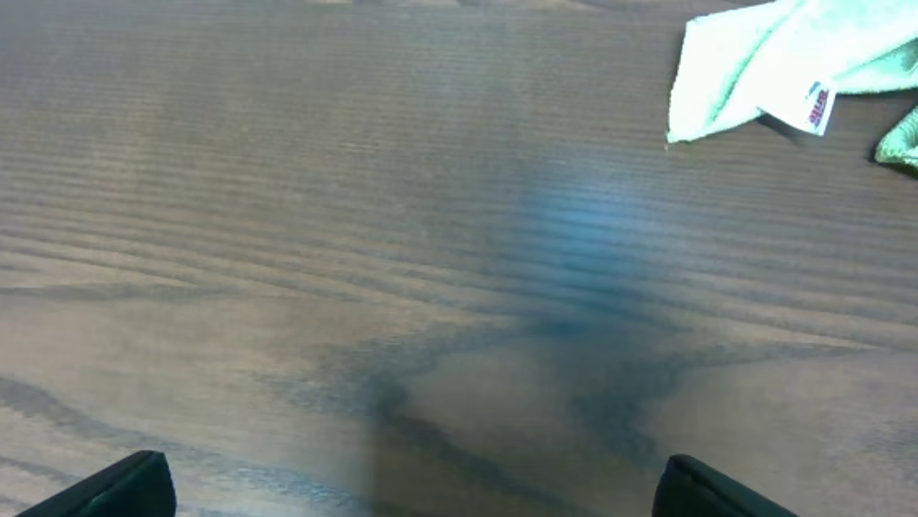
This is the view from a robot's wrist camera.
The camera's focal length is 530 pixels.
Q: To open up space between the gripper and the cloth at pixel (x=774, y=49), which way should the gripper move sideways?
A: Left.
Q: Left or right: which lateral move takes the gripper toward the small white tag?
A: Right.
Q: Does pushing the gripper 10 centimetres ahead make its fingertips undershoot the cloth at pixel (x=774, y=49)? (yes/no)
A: Yes.
